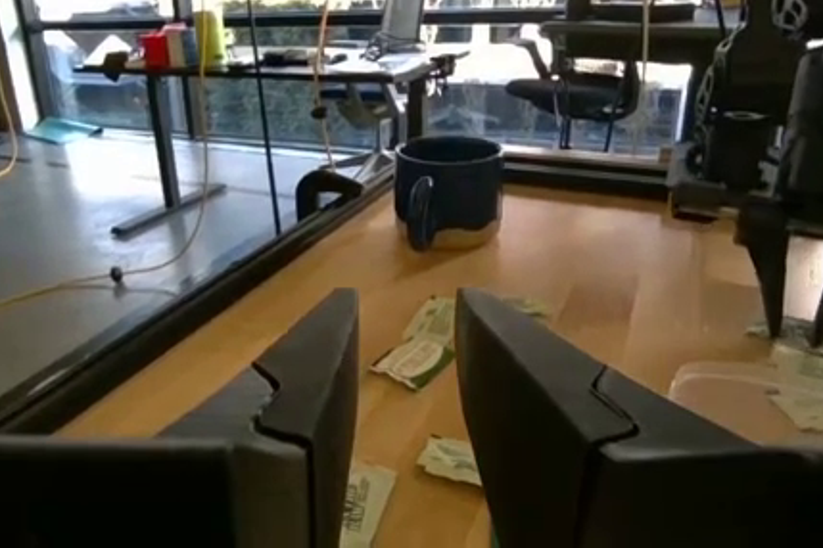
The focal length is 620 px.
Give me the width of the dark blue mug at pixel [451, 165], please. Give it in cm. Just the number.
10.0
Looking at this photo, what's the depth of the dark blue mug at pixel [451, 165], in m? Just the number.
0.554
